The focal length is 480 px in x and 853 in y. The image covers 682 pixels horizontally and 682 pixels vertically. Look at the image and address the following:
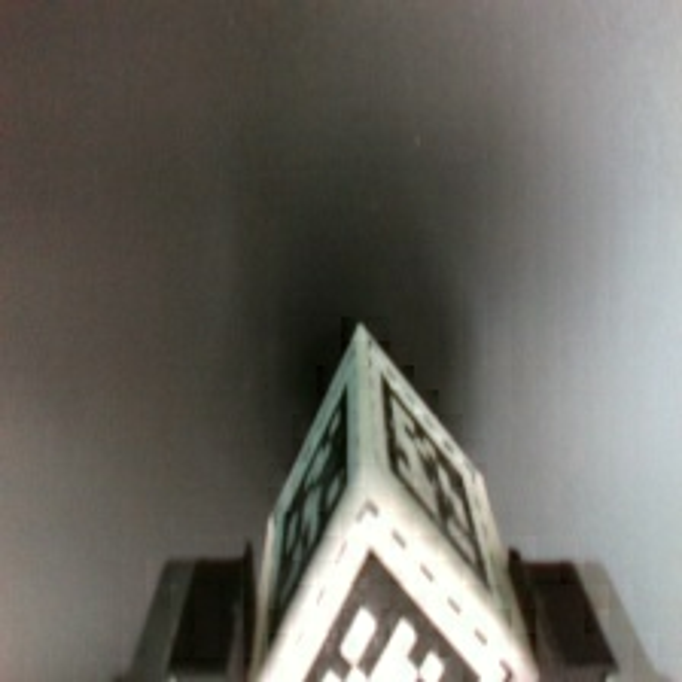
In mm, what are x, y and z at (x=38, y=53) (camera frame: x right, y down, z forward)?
(-52, -27, 81)

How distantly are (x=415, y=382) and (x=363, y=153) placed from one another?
1.09 inches

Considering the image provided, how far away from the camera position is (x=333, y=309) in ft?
0.302

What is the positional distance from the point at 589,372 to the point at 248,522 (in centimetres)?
7.2

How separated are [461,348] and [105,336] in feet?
0.226

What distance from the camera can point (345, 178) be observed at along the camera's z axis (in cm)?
8.7

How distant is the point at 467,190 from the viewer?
0.087 metres

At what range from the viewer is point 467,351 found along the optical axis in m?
0.094

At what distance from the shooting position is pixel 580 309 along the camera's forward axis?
0.093 metres

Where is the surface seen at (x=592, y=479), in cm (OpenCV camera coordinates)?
(5.2, 1.7, 10.1)

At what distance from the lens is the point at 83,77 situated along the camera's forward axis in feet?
0.270

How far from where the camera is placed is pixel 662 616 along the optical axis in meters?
0.109

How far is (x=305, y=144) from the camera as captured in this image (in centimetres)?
8.5

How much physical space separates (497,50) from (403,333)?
0.033m

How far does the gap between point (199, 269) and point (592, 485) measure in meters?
0.084

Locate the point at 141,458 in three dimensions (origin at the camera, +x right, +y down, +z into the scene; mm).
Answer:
(-42, 14, 99)

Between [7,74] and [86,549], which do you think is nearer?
[7,74]

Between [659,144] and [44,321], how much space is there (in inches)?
4.52

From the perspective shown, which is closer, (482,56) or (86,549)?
(482,56)

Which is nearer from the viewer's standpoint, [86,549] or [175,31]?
[175,31]

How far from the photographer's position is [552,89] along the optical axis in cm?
8.4
